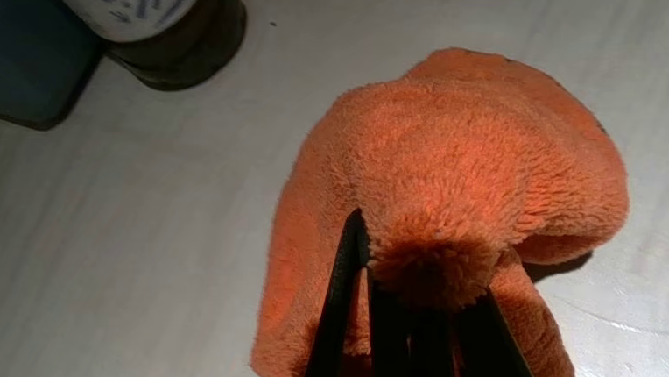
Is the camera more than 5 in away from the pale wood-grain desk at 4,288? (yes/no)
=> yes
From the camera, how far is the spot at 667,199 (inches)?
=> 8 in
